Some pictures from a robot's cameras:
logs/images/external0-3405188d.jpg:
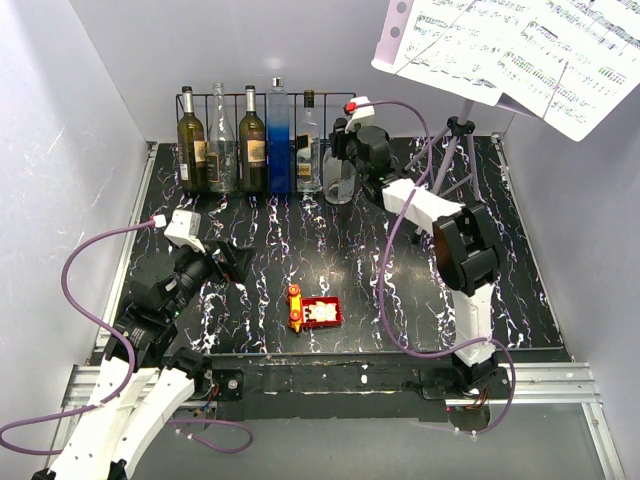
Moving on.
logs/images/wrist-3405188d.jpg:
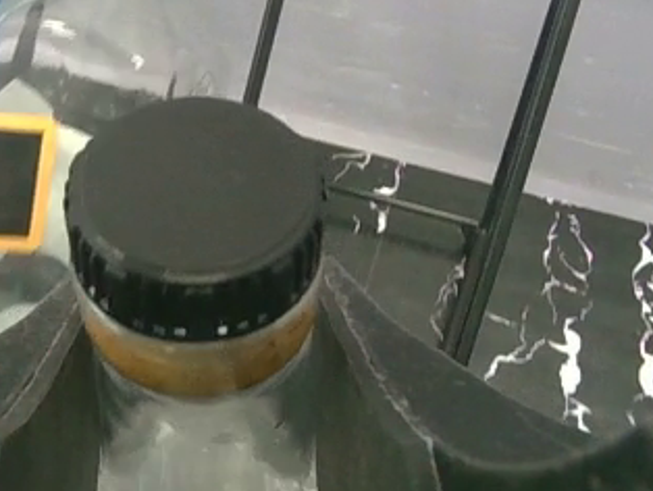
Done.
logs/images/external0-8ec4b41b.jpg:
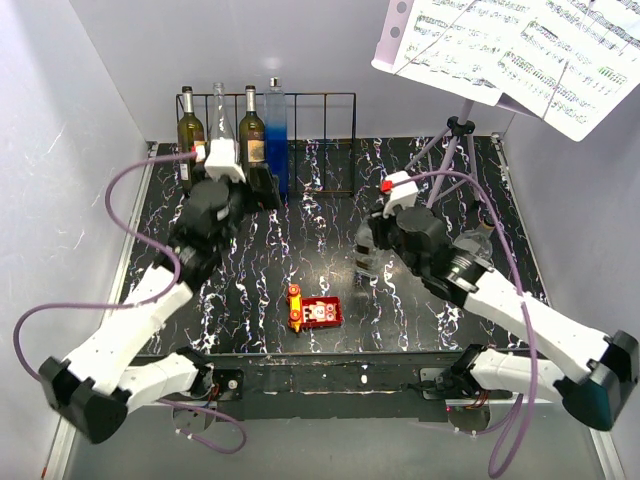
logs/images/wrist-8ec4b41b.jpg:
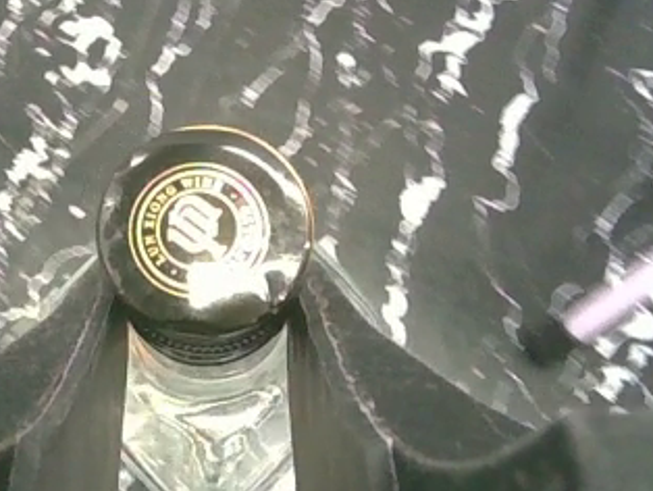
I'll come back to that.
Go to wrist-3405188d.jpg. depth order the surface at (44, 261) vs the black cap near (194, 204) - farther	the surface at (44, 261)
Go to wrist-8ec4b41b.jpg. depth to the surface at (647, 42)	18.4 inches
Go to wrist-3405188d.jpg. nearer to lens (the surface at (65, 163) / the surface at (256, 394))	the surface at (256, 394)
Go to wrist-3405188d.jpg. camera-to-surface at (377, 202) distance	16.2 inches
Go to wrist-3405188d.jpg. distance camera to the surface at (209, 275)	3.6 inches
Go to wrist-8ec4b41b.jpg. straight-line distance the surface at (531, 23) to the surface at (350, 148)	5.2 inches
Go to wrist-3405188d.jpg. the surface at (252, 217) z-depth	3.8 inches
